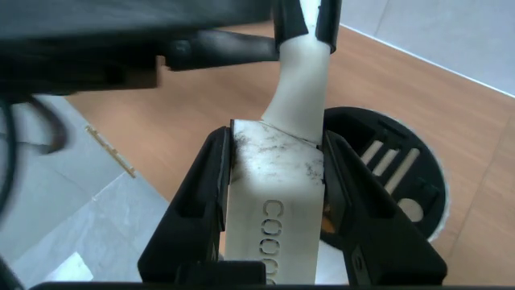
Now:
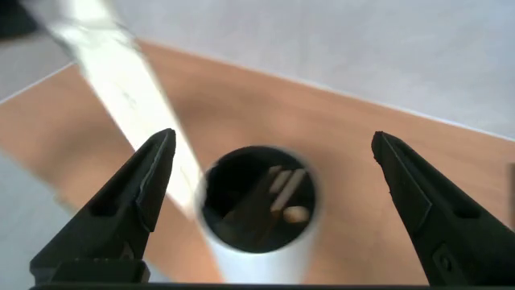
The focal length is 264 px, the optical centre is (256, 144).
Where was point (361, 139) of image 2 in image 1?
[448, 120]
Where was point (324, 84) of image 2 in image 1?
[408, 46]
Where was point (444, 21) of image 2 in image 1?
out of view
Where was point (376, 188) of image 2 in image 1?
[462, 182]
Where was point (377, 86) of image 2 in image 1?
[482, 57]
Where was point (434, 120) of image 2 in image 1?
out of view
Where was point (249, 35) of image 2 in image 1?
out of view
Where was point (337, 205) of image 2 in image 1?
hidden
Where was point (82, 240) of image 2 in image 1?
on the gripper
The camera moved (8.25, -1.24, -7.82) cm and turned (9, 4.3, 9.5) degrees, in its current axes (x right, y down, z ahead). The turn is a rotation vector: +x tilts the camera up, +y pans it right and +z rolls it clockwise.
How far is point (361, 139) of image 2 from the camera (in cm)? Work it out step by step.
In image 1: (448, 120)
Lens distortion: small
With the camera's turn undone = (448, 120) rotated by (-9, -4.3, -9.5) degrees = (415, 134)
Parallax in x = 415 − 361 = 54 px
Pixels from centre = 415 − 256 = 159 px
Depth = (focal length × move right − pixels from centre × move ahead) / parallax = (264 × 8.25 − 159 × (-7.82)) / 54 = (2178 − (-1243.38)) / 54 = 3421.38 / 54 = 63.4 cm
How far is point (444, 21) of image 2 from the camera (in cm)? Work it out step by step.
In image 1: out of view, so can't triangulate
Depth ≈ 51.3 cm
